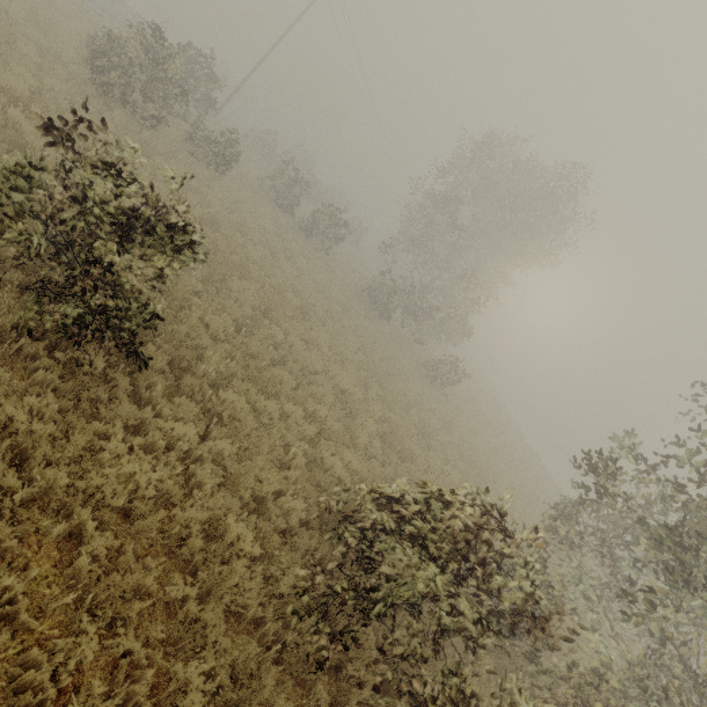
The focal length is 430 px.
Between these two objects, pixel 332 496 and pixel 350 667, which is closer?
pixel 350 667

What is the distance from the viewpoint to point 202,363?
26.4 ft

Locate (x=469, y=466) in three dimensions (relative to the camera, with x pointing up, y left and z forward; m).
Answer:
(-4.72, -4.83, 18.42)

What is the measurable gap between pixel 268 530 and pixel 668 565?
663 centimetres

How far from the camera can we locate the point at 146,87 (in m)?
15.2

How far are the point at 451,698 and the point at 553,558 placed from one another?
1646 cm

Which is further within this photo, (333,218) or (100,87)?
(333,218)

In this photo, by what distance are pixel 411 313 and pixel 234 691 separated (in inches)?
925

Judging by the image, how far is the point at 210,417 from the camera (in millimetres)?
7445

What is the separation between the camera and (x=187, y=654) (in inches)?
168

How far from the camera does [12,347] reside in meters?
5.21

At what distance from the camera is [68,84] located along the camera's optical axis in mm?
12088

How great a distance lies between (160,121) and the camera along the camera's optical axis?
16040mm

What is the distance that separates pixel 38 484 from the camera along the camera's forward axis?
14.1 ft

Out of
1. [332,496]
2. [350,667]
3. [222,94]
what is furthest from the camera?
[222,94]

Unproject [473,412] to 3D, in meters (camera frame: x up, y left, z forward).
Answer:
(-3.91, -8.00, 29.39)

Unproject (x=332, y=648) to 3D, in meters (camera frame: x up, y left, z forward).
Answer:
(-3.41, 0.25, 5.08)

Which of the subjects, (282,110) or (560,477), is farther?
(282,110)

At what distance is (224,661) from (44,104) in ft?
40.0

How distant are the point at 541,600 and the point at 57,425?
600 cm

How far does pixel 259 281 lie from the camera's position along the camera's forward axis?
1393cm

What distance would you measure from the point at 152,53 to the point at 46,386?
14.6m

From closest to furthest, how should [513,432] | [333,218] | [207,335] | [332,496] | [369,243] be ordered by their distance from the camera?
[332,496] → [207,335] → [333,218] → [513,432] → [369,243]
